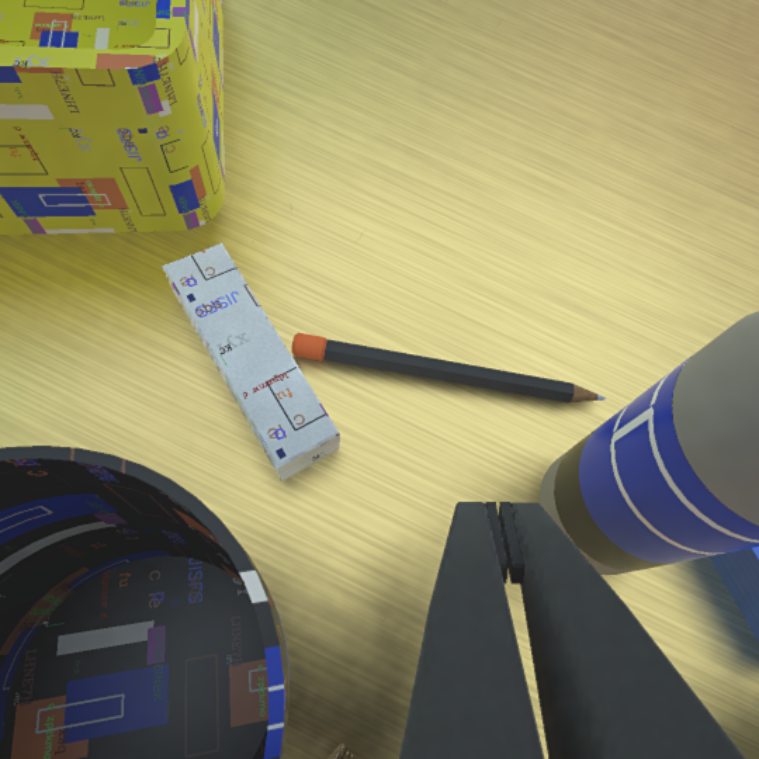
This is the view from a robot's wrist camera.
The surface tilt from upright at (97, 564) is 6°.
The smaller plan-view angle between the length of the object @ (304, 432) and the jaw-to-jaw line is 56°.
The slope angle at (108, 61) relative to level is 0°.
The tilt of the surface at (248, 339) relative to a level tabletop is 0°.
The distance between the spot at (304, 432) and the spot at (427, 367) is 2.0 inches.
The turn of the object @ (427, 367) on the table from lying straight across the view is 9°.
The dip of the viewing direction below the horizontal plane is 65°.
